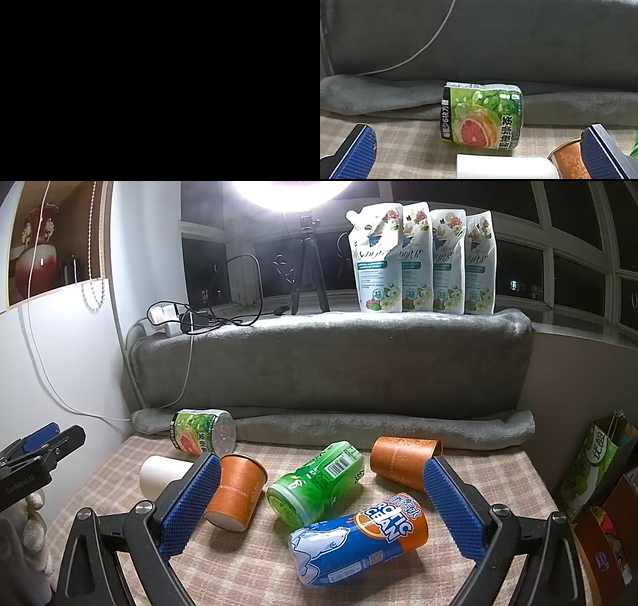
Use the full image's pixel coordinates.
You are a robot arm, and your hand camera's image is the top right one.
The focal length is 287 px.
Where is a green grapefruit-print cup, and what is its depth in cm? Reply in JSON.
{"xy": [484, 119], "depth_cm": 32.6}
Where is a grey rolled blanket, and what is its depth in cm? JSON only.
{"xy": [531, 38], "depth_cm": 41.3}
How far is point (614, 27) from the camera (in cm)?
39.8
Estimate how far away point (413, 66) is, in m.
0.443
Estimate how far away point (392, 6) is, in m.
0.406
